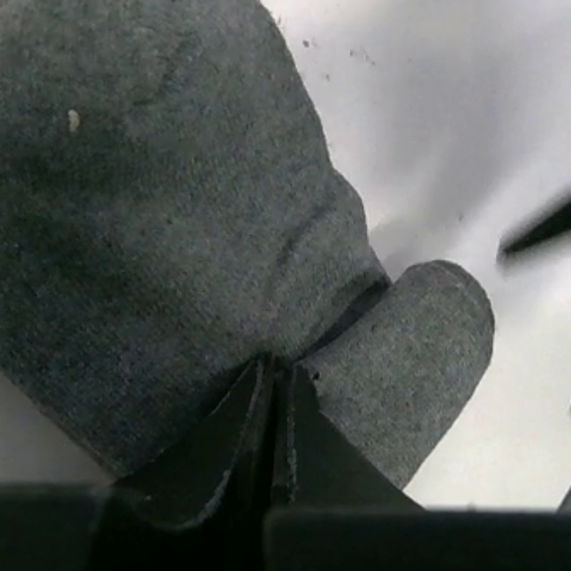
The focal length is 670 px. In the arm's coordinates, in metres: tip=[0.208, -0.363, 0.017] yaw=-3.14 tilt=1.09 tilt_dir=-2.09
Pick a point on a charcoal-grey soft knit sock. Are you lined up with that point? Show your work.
Charcoal-grey soft knit sock: at (130, 216)
Going straight down, the gripper lands at: (251, 371)
Offset right in the picture ≈ -0.038 m
Offset up in the picture ≈ 0.033 m
Picture right, in the arm's axes = (cos(yaw), sin(yaw)) = (cos(-3.14), sin(-3.14)) = (-1.000, -0.002)
Picture up, in the arm's axes = (-sin(yaw), cos(yaw)) = (0.002, -1.000)
Move = offset right * picture right + offset up * picture up = -0.038 * (-1.000, -0.002) + 0.033 * (0.002, -1.000) = (0.038, -0.033) m
New position = tip + move = (0.208, -0.363) + (0.038, -0.033) = (0.246, -0.396) m
Length of the move = sqrt(0.038^2 + (-0.033)^2) = 0.050 m
Lined up (within 0.02 m)? 0.050 >= 0.02, so no
